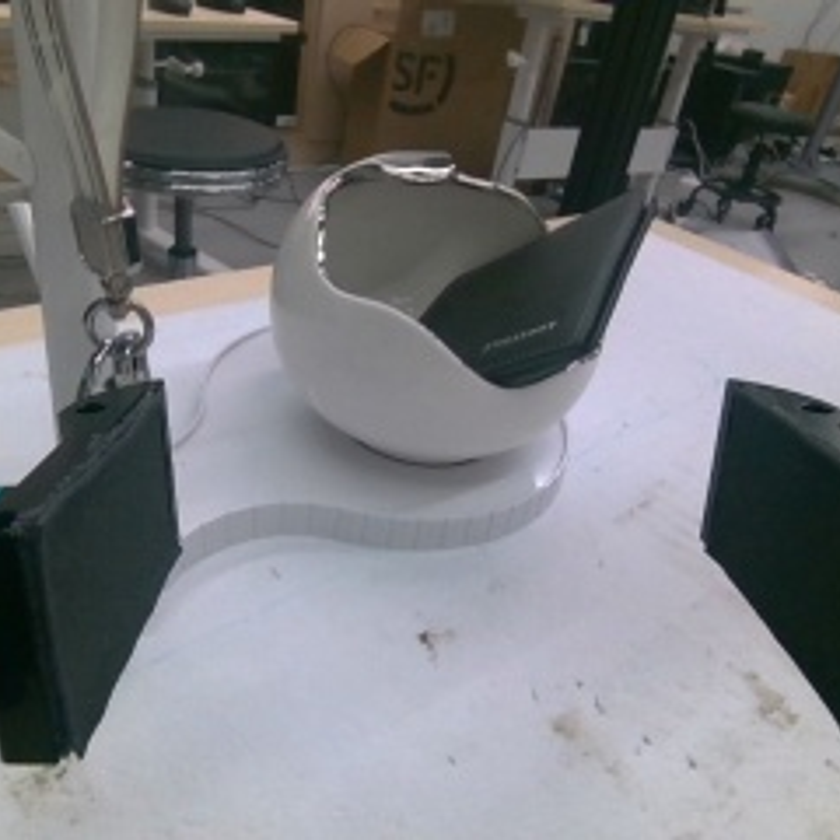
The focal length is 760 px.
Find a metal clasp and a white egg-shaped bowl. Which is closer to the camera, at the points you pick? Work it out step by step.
Metal clasp: pixel (110, 330), depth ≈ 21.2 cm
White egg-shaped bowl: pixel (404, 351), depth ≈ 25.7 cm
Comparison: 21.2 < 25.7
Closer to the camera: metal clasp
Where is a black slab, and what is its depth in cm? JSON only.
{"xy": [533, 292], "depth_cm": 28.4}
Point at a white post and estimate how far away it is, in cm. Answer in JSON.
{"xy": [71, 173], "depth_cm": 18.7}
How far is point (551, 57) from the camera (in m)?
2.214
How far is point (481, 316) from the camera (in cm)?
30.3
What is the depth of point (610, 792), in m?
0.218
